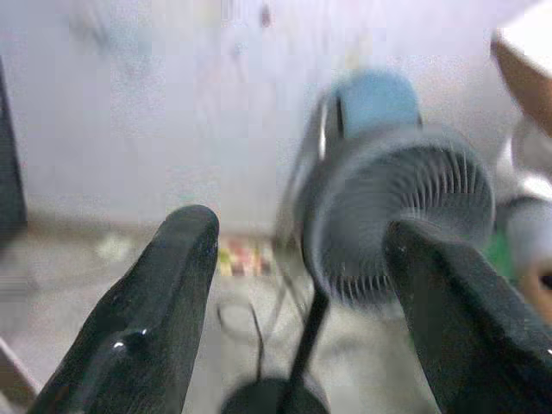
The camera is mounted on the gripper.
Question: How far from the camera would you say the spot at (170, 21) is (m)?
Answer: Depth: 1.00 meters.

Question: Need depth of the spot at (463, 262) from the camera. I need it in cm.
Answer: Depth: 7 centimeters.

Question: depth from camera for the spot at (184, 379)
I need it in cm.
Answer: Roughly 7 centimeters.

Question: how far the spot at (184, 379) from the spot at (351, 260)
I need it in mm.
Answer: That's roughly 392 millimeters.

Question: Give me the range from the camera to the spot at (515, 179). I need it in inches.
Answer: It's 34 inches away.

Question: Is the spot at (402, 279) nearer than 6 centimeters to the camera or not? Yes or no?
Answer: no

